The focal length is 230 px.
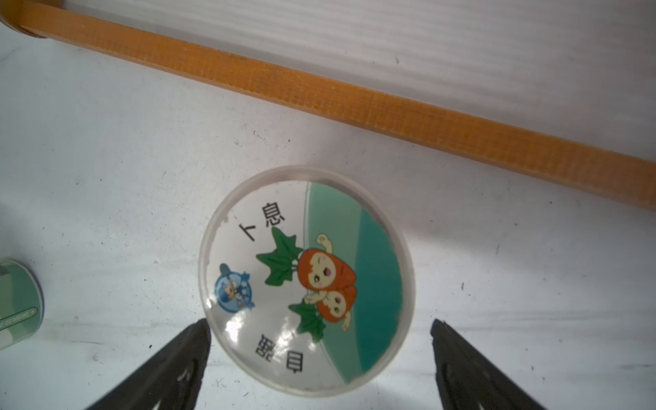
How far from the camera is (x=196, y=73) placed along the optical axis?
0.16m

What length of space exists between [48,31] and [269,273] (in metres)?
0.26

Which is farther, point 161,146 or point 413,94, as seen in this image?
point 161,146

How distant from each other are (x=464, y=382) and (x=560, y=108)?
156mm

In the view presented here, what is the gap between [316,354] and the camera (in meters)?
0.09

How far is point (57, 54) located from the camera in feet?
0.65

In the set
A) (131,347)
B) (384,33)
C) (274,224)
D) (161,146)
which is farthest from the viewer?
(131,347)

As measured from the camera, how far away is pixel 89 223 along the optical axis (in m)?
0.21

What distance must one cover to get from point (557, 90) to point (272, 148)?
0.592ft

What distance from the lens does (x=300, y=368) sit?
0.288ft

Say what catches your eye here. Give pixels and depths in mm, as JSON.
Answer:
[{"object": "bottom rail", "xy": [354, 103], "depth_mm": 145}, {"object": "seed container", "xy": [304, 281], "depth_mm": 85}]

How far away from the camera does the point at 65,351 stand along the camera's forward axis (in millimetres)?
225

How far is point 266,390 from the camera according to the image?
18.9cm

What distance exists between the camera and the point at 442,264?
15.6 centimetres

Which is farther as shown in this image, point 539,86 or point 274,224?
point 539,86

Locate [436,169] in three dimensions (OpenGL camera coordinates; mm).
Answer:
(78, 22, -152)

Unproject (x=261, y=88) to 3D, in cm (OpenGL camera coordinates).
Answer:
(-3.8, 7.2, -15.2)

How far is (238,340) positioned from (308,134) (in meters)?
0.12
